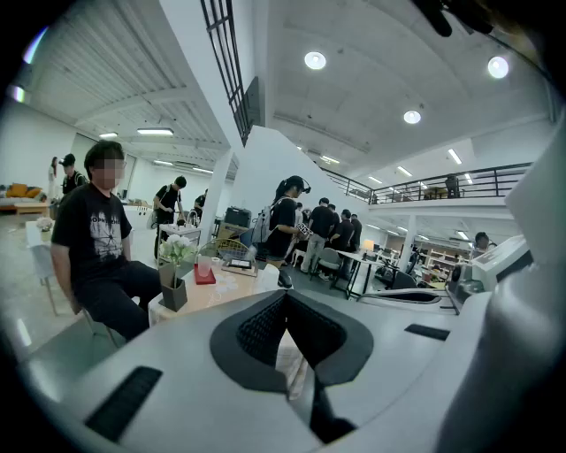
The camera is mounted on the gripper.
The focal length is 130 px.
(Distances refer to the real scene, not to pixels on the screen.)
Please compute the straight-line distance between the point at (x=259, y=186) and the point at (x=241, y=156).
Just about 1.05 metres.
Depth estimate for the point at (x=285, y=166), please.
3.55 metres from the camera.
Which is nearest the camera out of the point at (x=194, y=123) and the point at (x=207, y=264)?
The point at (x=207, y=264) is closest.
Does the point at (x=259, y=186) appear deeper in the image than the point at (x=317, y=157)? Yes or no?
no
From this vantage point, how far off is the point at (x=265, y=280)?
Looks like 0.75 metres.
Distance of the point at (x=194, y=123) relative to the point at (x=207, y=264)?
Estimated: 3.06 metres.
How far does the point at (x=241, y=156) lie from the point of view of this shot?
3.43 metres or so.
